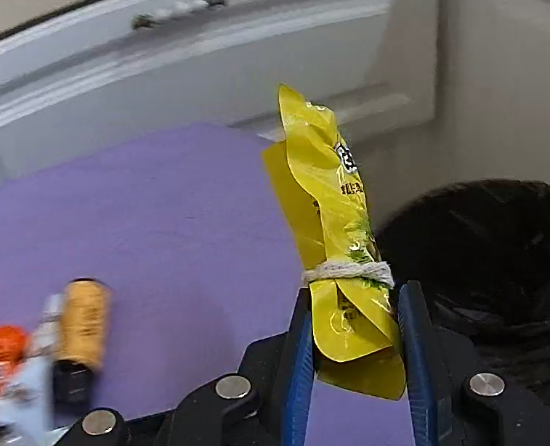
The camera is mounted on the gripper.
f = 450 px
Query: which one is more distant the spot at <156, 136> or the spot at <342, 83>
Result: I think the spot at <342, 83>.
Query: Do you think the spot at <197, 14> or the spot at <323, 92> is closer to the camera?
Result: the spot at <197, 14>
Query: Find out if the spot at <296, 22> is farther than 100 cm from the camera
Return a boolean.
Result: False
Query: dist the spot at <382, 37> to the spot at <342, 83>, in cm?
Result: Approximately 9.2 cm.
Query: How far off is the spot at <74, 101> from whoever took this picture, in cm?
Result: I'd estimate 51.2 cm.
